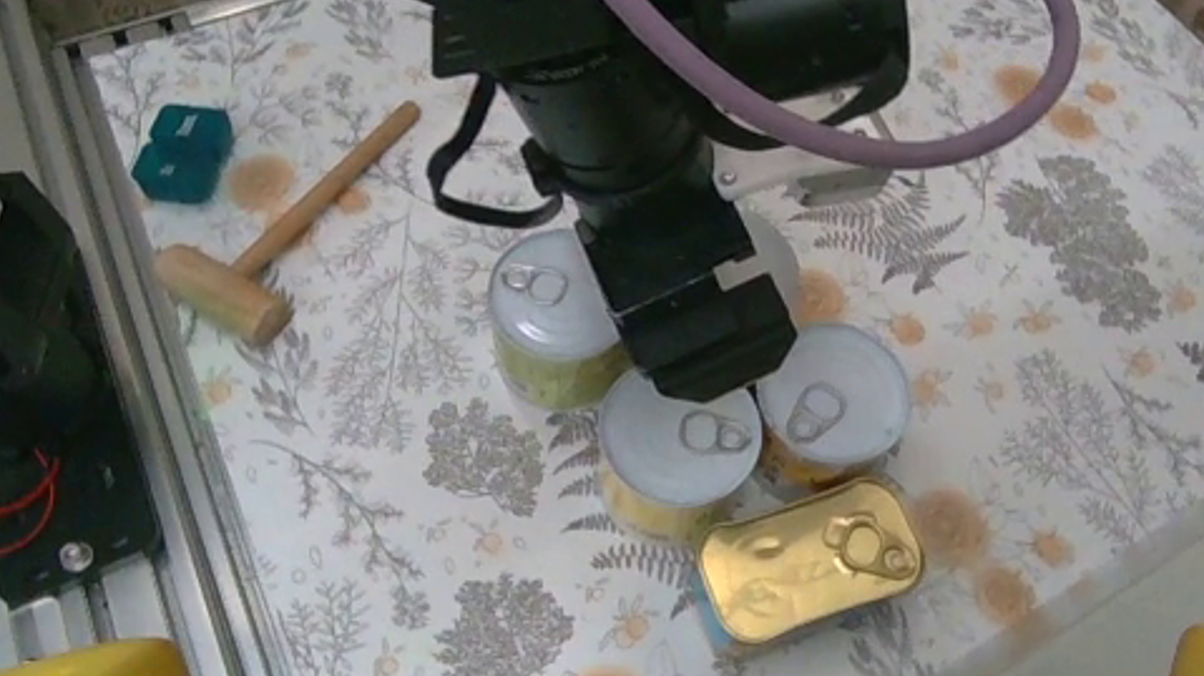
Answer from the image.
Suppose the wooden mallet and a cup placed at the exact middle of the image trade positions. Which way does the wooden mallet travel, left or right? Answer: Right.
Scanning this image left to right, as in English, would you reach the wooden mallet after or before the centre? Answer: Before.
